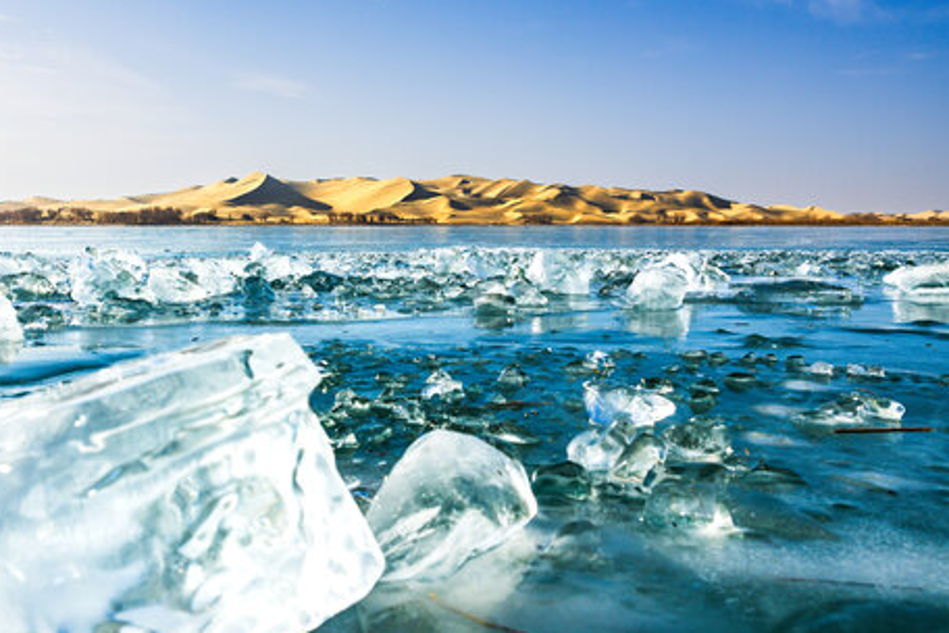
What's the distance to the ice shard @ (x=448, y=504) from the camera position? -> approx. 26.4 inches
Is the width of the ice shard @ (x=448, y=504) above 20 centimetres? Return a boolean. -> false
